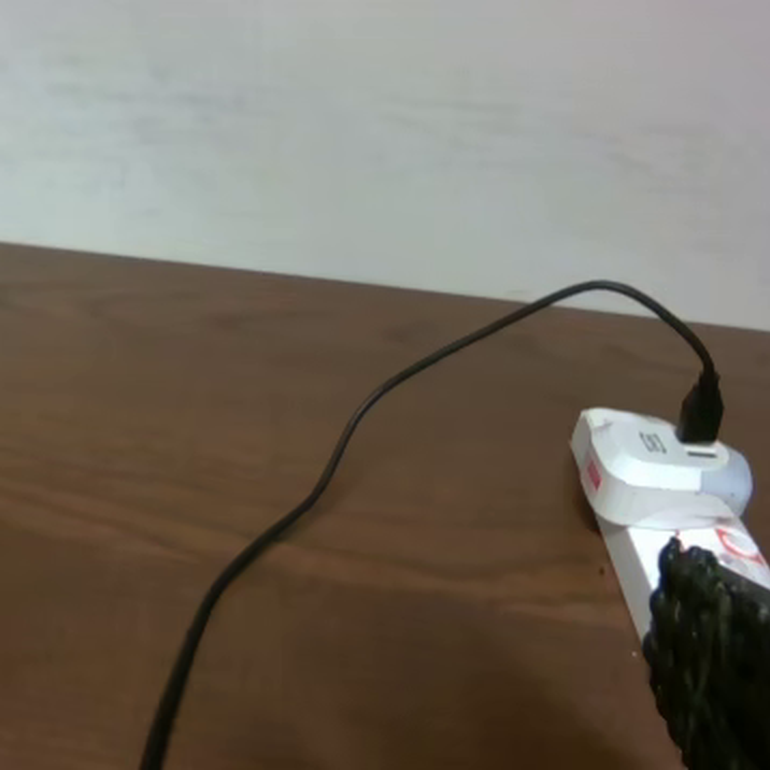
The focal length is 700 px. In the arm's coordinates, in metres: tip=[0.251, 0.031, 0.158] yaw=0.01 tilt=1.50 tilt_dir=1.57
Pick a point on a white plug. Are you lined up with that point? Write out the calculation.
White plug: pixel (663, 482)
Spot straight below the gripper: below the picture
Gap right in the picture: about 0.171 m
Gap up in the picture: about 0.183 m
Picture right, in the arm's axes = (cos(yaw), sin(yaw)) = (cos(0.01), sin(0.01)) = (1.000, 0.010)
Picture up, in the arm's axes = (-sin(yaw), cos(yaw)) = (-0.010, 1.000)
Move = gap right * picture right + gap up * picture up = 0.171 * (1.000, 0.010) + 0.183 * (-0.010, 1.000) = (0.169, 0.185) m
New position = tip + move = (0.251, 0.031) + (0.169, 0.185) = (0.420, 0.216) m
Length of the move = sqrt(0.169^2 + 0.185^2) = 0.251 m
Lined up (within 0.02 m)? 0.251 >= 0.02, so no
